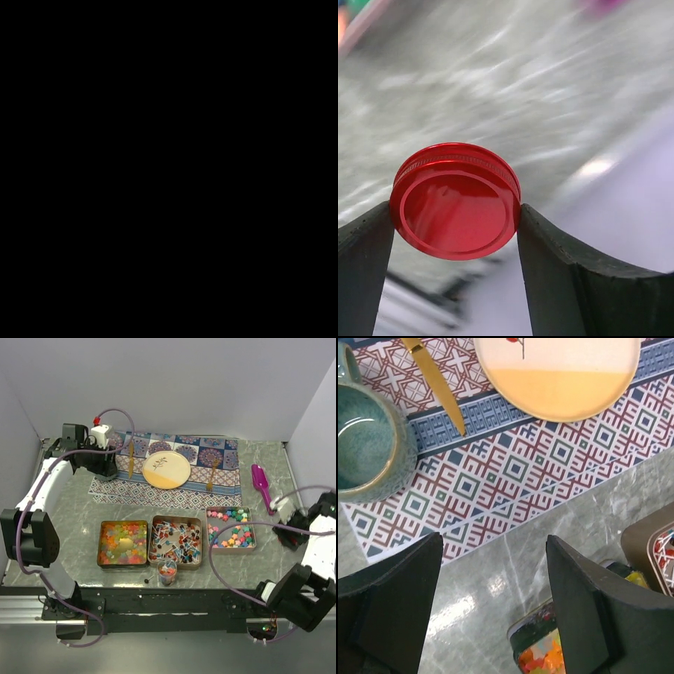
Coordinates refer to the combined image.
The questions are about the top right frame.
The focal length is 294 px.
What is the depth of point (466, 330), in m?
0.347
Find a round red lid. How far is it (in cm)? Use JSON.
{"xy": [456, 202], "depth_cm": 13.5}
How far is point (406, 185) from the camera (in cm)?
13.0
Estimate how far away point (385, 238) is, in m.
0.132
